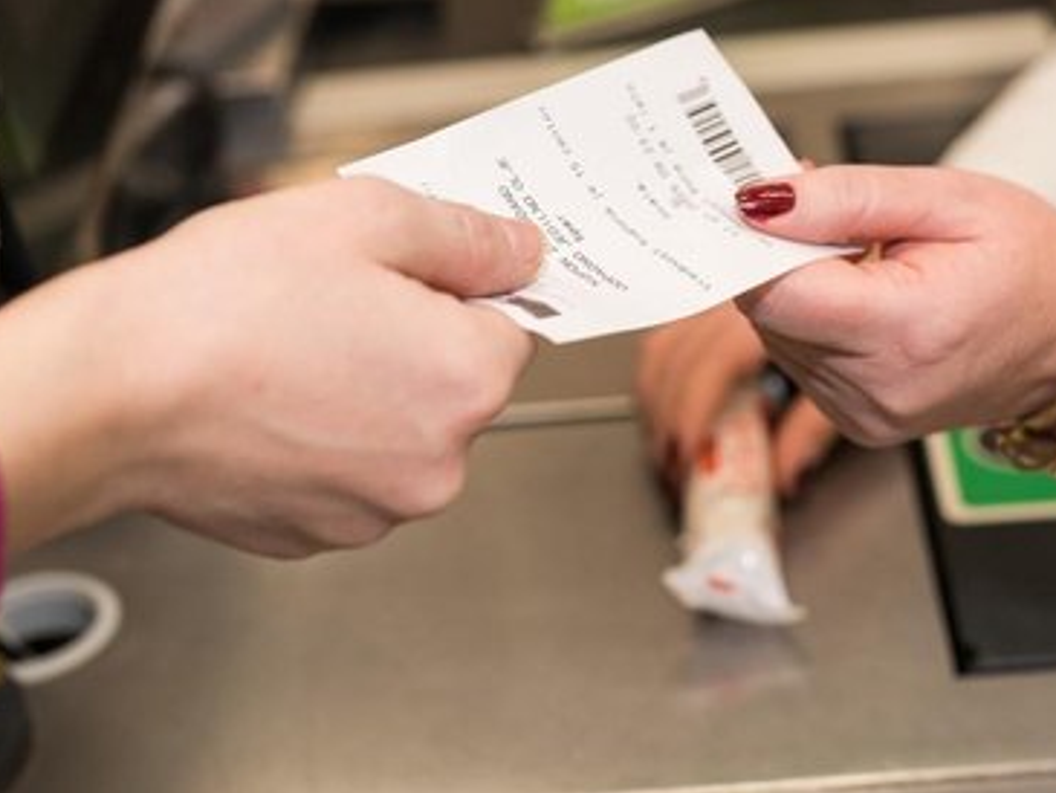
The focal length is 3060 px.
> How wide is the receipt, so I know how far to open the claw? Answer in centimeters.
6.8 centimeters
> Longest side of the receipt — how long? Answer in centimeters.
12.4 centimeters
